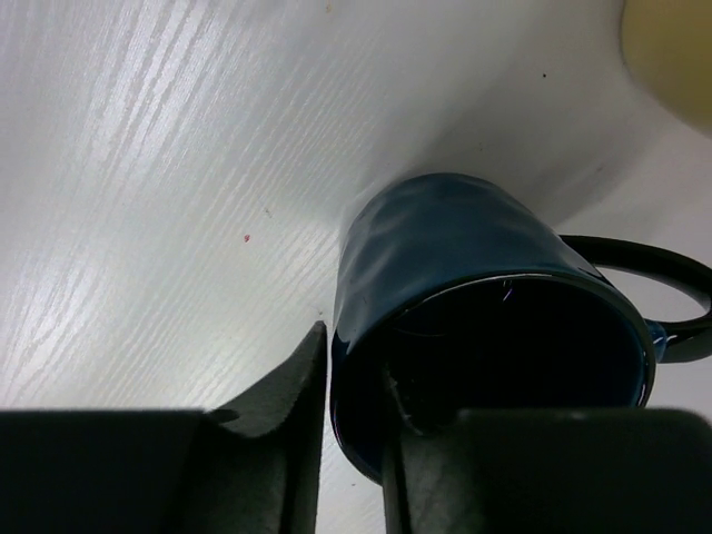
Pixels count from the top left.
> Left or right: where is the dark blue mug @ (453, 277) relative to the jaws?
right
